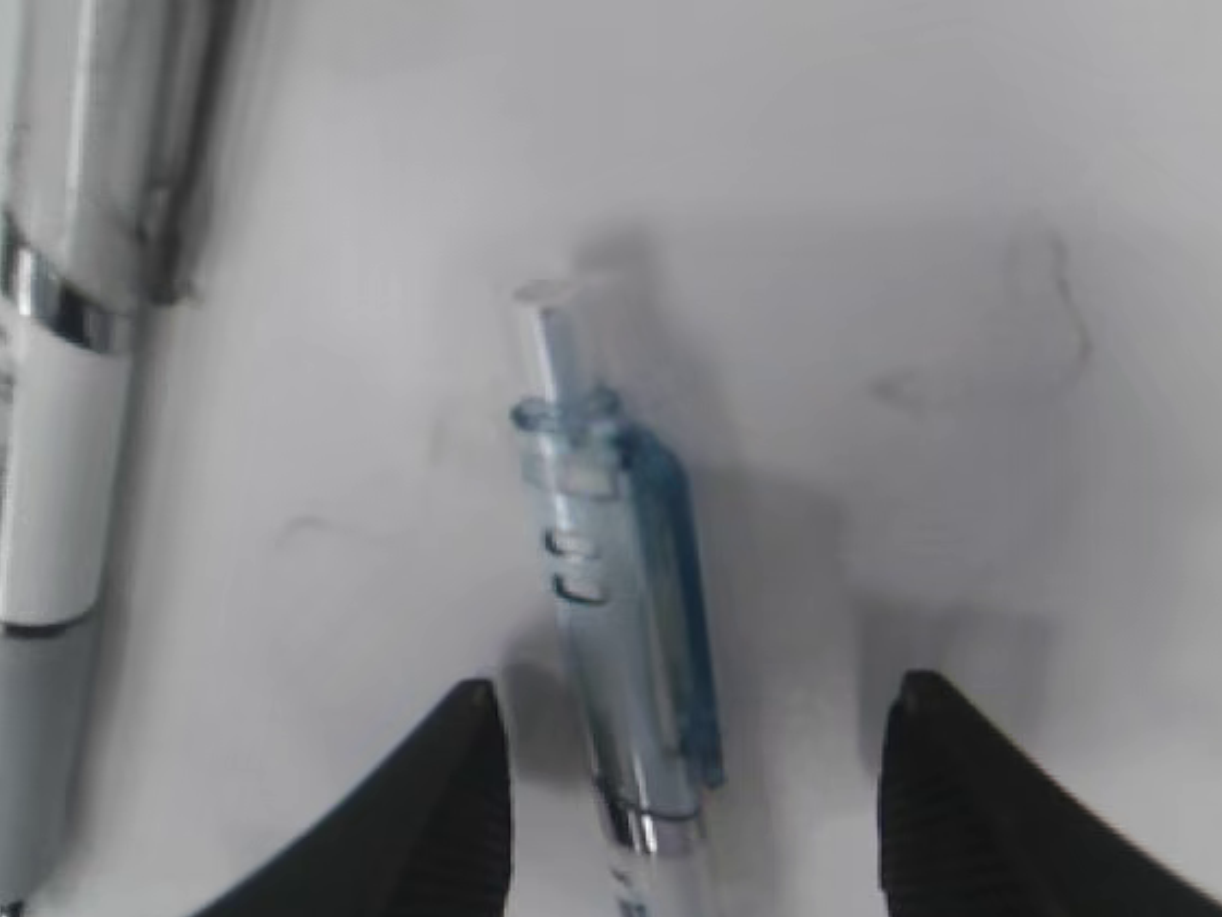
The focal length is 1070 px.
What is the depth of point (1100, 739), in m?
0.120
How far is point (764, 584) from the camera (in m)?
0.113
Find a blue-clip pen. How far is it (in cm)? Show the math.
Location: (631, 723)
Edges: (573, 679), (708, 650)
Apparent size = √((708 - 573)² + (679 - 650)²) = 138 px
Physical size ≈ 1.5 cm
Depth = focal length × physical size / apparent size = 1070 × 1.5 / 138 = 11.6 cm
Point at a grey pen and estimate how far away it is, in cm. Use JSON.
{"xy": [62, 437], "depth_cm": 10.0}
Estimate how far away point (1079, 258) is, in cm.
9.9
